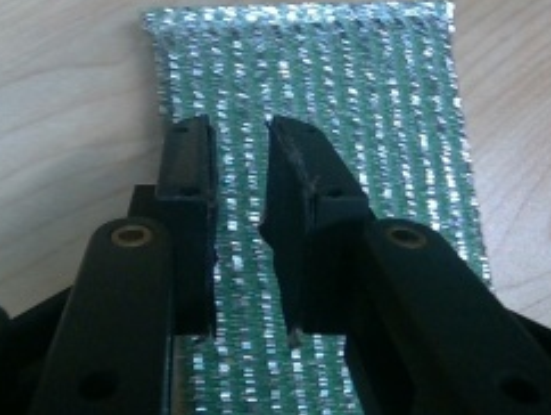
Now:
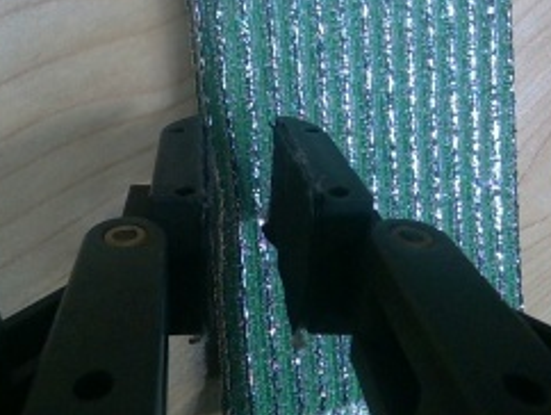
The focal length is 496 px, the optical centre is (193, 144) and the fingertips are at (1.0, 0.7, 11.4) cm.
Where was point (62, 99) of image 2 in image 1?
[55, 145]
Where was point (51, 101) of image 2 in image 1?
[46, 147]
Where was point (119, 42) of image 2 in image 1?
[102, 101]
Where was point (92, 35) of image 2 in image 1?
[80, 96]
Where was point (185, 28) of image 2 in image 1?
[158, 90]
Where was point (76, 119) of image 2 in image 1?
[65, 162]
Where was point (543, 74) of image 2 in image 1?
[515, 129]
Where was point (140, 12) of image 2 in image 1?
[120, 78]
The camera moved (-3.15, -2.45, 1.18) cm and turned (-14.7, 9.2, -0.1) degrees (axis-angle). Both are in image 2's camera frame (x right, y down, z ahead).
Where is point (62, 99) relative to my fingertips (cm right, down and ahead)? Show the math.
Same point in image 1: (55, 145)
Lens distortion: small
Corrected for the turn = (55, 145) rotated by (14.7, -9.2, 0.1) degrees = (-43, 10)
Parallax in x = -43 - 62 = -105 px
Pixels from centre = -43 - 193 = -236 px
Depth = (focal length * move right - pixels from centre * move ahead) / parallax = (496 * (-3.15) - (-236) * 1.18) / (-105) = (-1562.4 - (-278.48)) / (-105) = -1283.92 / (-105) = 12.2 cm
Right of the camera = (x - centre x) * depth / focal length = (62 - 193) * 12.2 / 496 = -3.2 cm
Down from the camera = (y - centre y) * depth / focal length = (99 - 144) * 12.2 / 496 = -1.1 cm
From the fingertips = (right, down, depth) - fingertips = (-3.2, -1.1, 12.2) - (1.0, 0.7, 11.4) = (-4.2, -1.8, 0.8) cm
Would the fingertips close on that exact spot? maybe
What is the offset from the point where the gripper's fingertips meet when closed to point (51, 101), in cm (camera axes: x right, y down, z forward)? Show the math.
Same point in image 1: (46, 147)
Lens distortion: small
Corrected for the turn = (46, 147) rotated by (14.7, -9.2, 0.1) degrees = (-53, 12)
Parallax in x = -53 - 51 = -104 px
Pixels from centre = -53 - 193 = -246 px
Depth = (focal length * move right - pixels from centre * move ahead) / parallax = (496 * (-3.15) - (-246) * 1.18) / (-104) = (-1562.4 - (-290.28)) / (-104) = -1272.12 / (-104) = 12.2 cm
Right of the camera = (x - centre x) * depth / focal length = (51 - 193) * 12.2 / 496 = -3.5 cm
Down from the camera = (y - centre y) * depth / focal length = (101 - 144) * 12.2 / 496 = -1.1 cm
From the fingertips = (right, down, depth) - fingertips = (-3.5, -1.1, 12.2) - (1.0, 0.7, 11.4) = (-4.5, -1.8, 0.8) cm
Would the fingertips close on that exact spot? maybe
